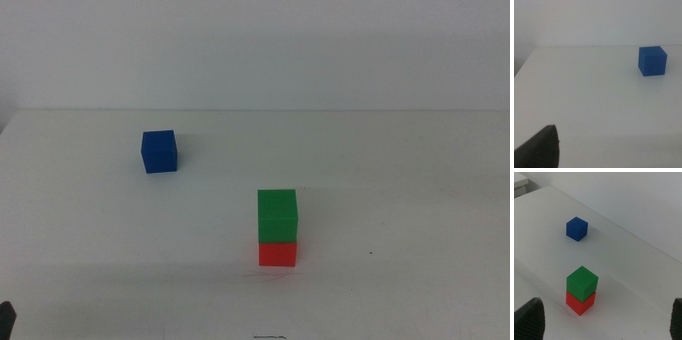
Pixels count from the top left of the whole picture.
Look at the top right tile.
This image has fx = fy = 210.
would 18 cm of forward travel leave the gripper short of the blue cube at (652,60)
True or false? True.
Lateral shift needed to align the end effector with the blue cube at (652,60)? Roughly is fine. Right 7 cm.
